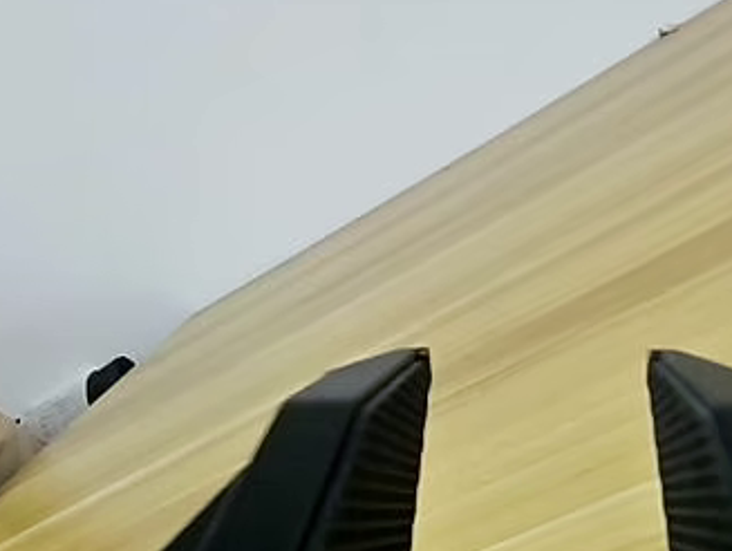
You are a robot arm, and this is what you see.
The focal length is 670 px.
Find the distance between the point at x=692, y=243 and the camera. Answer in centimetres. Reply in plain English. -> The point at x=692, y=243 sits 25.1 cm from the camera.
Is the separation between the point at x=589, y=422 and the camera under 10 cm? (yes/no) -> no
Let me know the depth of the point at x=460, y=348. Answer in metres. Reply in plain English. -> From the lens, the point at x=460, y=348 is about 0.304 m away.
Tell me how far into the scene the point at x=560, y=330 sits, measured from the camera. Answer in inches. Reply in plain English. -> The point at x=560, y=330 has a depth from the camera of 10.2 in.
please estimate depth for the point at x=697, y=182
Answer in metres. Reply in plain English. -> The point at x=697, y=182 lies at roughly 0.296 m from the camera.
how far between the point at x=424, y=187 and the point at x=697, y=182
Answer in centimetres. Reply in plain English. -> Between the point at x=424, y=187 and the point at x=697, y=182, the distance is 39.7 cm.
